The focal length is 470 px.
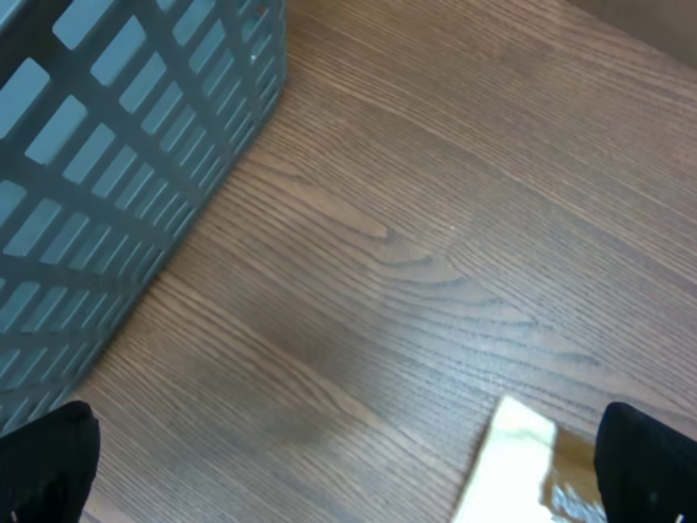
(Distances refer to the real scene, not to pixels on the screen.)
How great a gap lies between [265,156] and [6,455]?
0.332 m

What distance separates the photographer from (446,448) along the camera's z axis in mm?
343

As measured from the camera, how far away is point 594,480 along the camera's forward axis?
0.089 meters

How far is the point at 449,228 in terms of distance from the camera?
37.1cm

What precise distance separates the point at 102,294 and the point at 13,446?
0.710ft

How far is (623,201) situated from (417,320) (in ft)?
0.622

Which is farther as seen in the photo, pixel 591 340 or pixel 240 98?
pixel 591 340

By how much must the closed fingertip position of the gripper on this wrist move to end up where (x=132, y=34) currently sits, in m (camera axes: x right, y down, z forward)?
(-0.077, -0.118, 0.076)

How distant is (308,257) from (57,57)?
23.8cm

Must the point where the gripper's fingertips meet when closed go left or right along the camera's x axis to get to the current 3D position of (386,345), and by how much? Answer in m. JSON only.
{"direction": "right", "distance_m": 0.031}

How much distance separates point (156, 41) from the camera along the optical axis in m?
0.185

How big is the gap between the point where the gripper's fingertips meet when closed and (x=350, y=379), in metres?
0.262

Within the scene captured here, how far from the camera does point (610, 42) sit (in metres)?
0.396

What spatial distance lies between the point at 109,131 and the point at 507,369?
301 millimetres

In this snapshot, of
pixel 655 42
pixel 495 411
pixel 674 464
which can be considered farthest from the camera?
pixel 655 42

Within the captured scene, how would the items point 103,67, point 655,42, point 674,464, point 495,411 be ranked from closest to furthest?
point 674,464 → point 103,67 → point 495,411 → point 655,42

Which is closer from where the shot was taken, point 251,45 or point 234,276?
point 251,45

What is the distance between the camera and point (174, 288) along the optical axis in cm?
36.3

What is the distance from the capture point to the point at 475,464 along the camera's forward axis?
341 millimetres

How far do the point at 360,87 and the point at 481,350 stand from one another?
0.759ft

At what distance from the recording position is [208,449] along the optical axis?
0.344 m

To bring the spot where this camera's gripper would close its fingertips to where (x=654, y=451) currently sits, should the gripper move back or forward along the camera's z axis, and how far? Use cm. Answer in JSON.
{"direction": "back", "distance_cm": 1.9}

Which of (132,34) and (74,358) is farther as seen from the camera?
(74,358)

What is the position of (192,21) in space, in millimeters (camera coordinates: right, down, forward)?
(-67, -103, 200)

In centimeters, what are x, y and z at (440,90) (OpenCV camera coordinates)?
(7.6, -14.1, 39.0)

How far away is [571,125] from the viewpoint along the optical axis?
38.4 centimetres

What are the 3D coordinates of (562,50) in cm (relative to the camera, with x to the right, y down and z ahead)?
(17.9, -17.7, 39.5)
